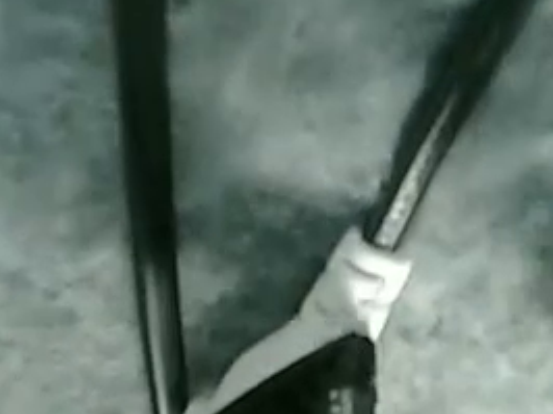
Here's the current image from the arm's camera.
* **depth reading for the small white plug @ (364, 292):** 11.9 centimetres
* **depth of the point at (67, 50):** 10.5 centimetres
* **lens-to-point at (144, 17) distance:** 10.0 centimetres
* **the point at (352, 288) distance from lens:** 11.9 centimetres
